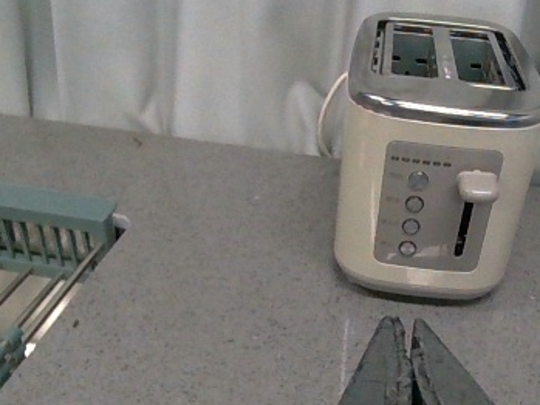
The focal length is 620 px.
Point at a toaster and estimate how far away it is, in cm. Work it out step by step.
Position in the image: (446, 116)
Endpoints: (342, 148), (533, 164)
Apparent size = sqrt((533 - 342)^2 + (164 - 148)^2) = 192 px
True size: about 14.2 cm
Distance from the camera = focal length * true size / apparent size = 620 * 14.2 / 192 = 45.9 cm
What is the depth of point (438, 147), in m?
0.438
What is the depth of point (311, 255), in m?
0.583
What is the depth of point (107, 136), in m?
0.762
